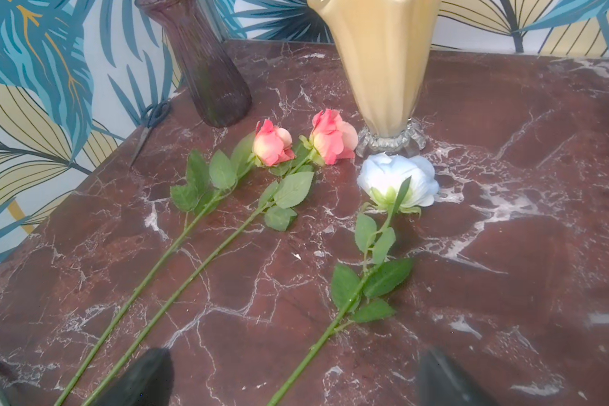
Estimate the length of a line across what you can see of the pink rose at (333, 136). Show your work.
True span: about 5.7 cm
Opposite edges: (315, 149), (350, 124)
Span in the image = sqrt((350 - 315)^2 + (149 - 124)^2) = 43 px
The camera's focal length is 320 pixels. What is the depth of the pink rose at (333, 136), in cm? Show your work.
Depth = focal length * true span / span in the image = 320 * 5.7 / 43 = 42.4 cm
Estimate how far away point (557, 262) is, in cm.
30.3
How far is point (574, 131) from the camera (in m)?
0.380
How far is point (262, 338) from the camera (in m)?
0.340
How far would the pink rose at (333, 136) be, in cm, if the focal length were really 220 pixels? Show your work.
Depth = focal length * true span / span in the image = 220 * 5.7 / 43 = 29.2 cm
